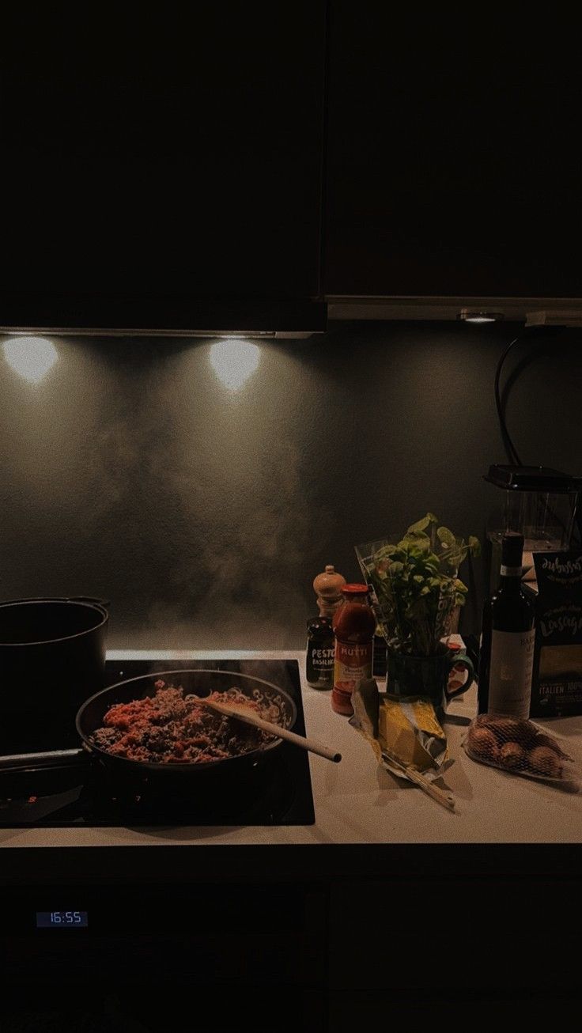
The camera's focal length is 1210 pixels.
What gripper opening do I need for the tomato sauce bottle near (352, 645)?
Around 0.06 m
Let's figure out how wide the wine bottle near (508, 640) is.
Around 0.07 m
Find the depth of the wooden spoon.
Around 1.59 m
